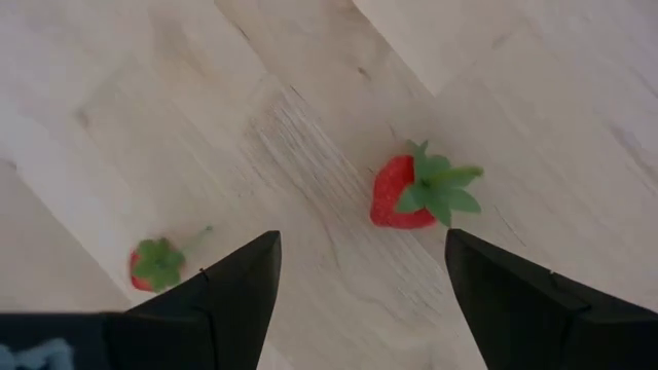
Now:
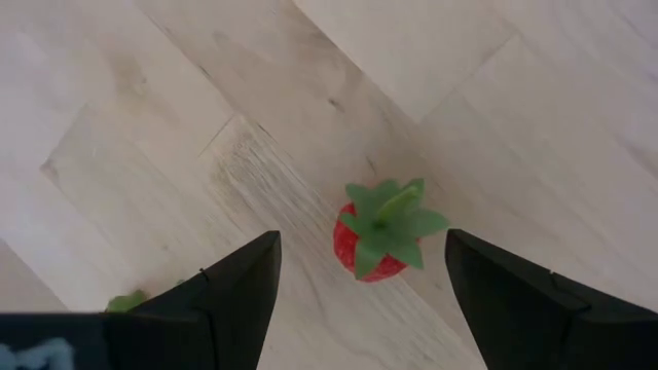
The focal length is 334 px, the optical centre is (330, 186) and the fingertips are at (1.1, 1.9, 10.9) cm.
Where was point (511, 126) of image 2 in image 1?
[515, 103]
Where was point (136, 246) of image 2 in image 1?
[163, 195]
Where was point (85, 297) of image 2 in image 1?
[108, 242]
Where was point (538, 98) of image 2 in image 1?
[539, 80]
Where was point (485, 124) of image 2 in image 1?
[493, 100]
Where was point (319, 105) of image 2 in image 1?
[349, 73]
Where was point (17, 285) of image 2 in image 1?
[39, 228]
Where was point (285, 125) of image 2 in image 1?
[316, 89]
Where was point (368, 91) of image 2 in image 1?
[394, 64]
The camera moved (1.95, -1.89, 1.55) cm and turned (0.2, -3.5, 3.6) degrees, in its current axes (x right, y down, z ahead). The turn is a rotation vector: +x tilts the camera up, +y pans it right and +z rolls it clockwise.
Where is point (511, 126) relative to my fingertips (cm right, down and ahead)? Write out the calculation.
Match in image 1: (515, 103)
Lens distortion: small
With the camera's turn undone = (515, 103) rotated by (-0.2, 3.5, -3.6) degrees = (537, 89)
Disparity in y = 89 - 126 = -37 px
Pixels from centre = 89 - 186 = -97 px
Depth = (focal length × move down - pixels from centre × move ahead) / disparity = (334 × (-1.89) - (-97) × 1.55) / (-37) = (-631.26 - (-150.35)) / (-37) = -480.91 / (-37) = 13.0 cm
Right of the camera = (x - centre x) × depth / focal length = (511 - 330) × 13.0 / 334 = 7.0 cm
Down from the camera = (y - centre y) × depth / focal length = (126 - 186) × 13.0 / 334 = -2.3 cm
Offset = (right, down, depth) - fingertips = (7.0, -2.3, 13.0) - (1.1, 1.9, 10.9) = (5.9, -4.2, 2.1) cm
Between the fingers? no
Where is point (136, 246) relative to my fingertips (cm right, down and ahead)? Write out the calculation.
Match in image 1: (163, 195)
Lens distortion: small
With the camera's turn undone = (163, 195) rotated by (-0.2, 3.5, -3.6) degrees = (189, 205)
Disparity in x = 189 - 136 = 53 px
Pixels from centre = 189 - 330 = -141 px
Depth = (focal length × move right - pixels from centre × move ahead) / disparity = (334 × 1.95 - (-141) × 1.55) / 53 = (651.3 - (-218.55)) / 53 = 869.85 / 53 = 16.4 cm
Right of the camera = (x - centre x) × depth / focal length = (136 - 330) × 16.4 / 334 = -9.5 cm
Down from the camera = (y - centre y) × depth / focal length = (246 - 186) × 16.4 / 334 = 2.9 cm
Offset = (right, down, depth) - fingertips = (-9.5, 2.9, 16.4) - (1.1, 1.9, 10.9) = (-10.6, 1.0, 5.5) cm
Between the fingers? no
